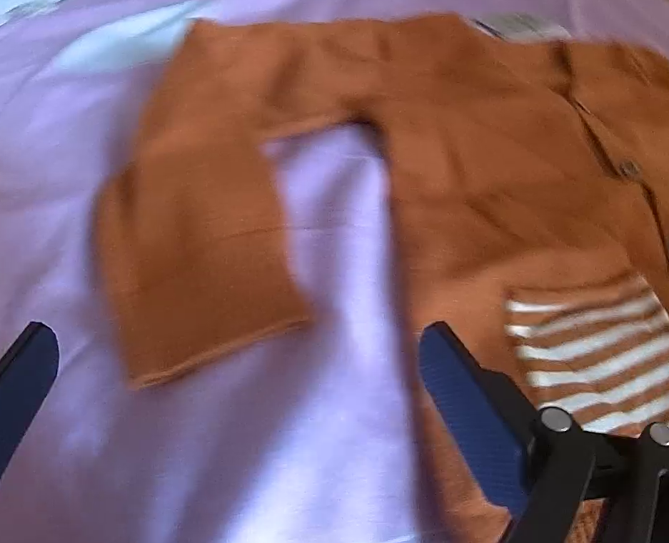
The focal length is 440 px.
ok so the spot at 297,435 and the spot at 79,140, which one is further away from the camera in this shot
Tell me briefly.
Looks like the spot at 79,140.
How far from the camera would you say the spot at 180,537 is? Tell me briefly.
Roughly 0.108 metres from the viewpoint.
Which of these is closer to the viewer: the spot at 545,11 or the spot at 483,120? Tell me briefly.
Should be the spot at 483,120.
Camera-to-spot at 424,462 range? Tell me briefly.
The spot at 424,462 sits about 0.127 metres away.
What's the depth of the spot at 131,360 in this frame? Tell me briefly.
The depth is 0.143 metres.
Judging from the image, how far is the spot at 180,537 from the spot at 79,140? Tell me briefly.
About 0.240 metres.
